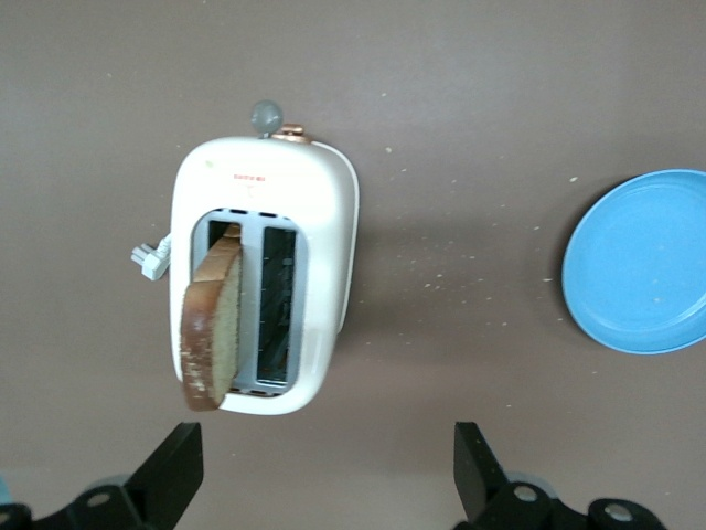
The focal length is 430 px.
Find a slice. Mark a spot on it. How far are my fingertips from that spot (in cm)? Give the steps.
Where the fingertips would meet: at (329, 431), depth ≈ 16.4 cm
Slice: at (212, 297), depth ≈ 26.2 cm
Ahead = object depth − fingertip depth = 26.2 − 16.4 = 9.8 cm
Right of the fingertips ≈ -7.8 cm
Down from the fingertips ≈ -4.5 cm
Straight-line distance = √(ahead² + right² + down²) = √(9.8² + (-7.8)² + (-4.5)²) = 13.3 cm
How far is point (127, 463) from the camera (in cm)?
56.9
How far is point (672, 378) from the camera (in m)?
0.50
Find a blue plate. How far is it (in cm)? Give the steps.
Pixel: (633, 278)
Edge pixels: (634, 179), (634, 352)
Apparent size = 352 − 179 = 173 px
Real size ≈ 19.0 cm
Depth = focal length × real size / apparent size = 430 × 19.0 / 173 = 47.2 cm
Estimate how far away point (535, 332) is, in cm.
49.1
